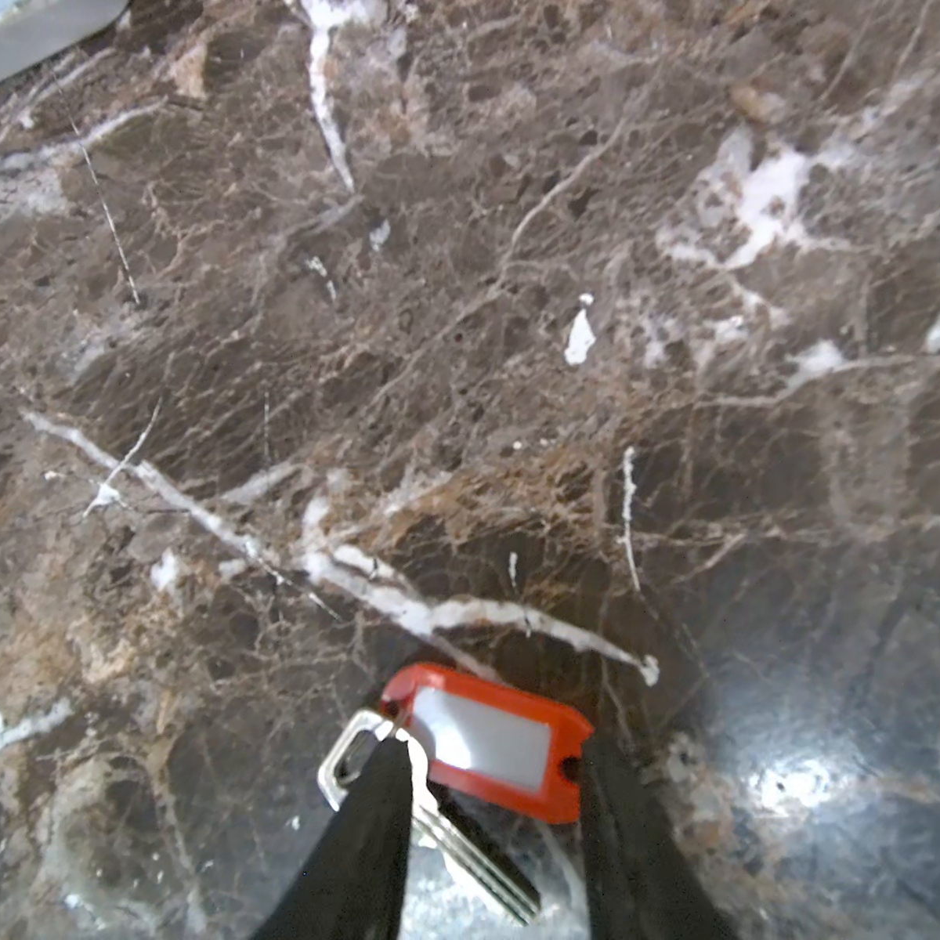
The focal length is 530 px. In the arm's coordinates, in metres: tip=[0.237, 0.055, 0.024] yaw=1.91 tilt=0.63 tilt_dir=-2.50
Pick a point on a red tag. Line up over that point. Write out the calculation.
Red tag: pixel (490, 745)
Spot straight below the gripper: (513, 738)
Error right in the picture: about -0.005 m
Error up in the picture: about -0.001 m
Picture right, in the arm's axes = (cos(yaw), sin(yaw)) = (cos(1.91), sin(1.91)) = (-0.333, 0.943)
Picture up, in the arm's axes = (-sin(yaw), cos(yaw)) = (-0.943, -0.333)
Move = error right * picture right + error up * picture up = -0.005 * (-0.333, 0.943) + (-0.001) * (-0.943, -0.333) = (0.003, -0.004) m
Goal = tip + move = (0.237, 0.055) + (0.003, -0.004) = (0.240, 0.051) m
Length of the move = sqrt(0.003^2 + (-0.004)^2) = 0.005 m
Lined up already (within 0.02 m)? 0.005 < 0.02, so yes
